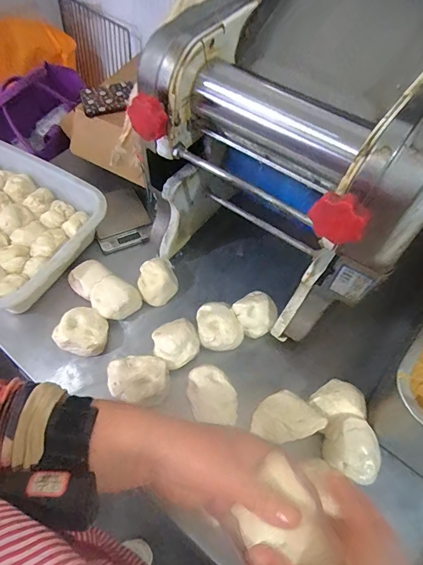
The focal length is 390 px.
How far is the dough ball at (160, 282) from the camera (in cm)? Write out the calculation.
Edge pixels: (158, 256), (158, 307)
Real size ≈ 8.1 cm
Size in pixels = 307 - 256 = 51 px
Distance = focal length · real size / size in pixels = 390 · 8.1 / 51 = 61.9 cm
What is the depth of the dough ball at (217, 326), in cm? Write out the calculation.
Edge pixels: (219, 302), (219, 351)
Real size ≈ 7.6 cm
Size in pixels = 351 - 302 = 49 px
Distance = focal length · real size / size in pixels = 390 · 7.6 / 49 = 60.5 cm
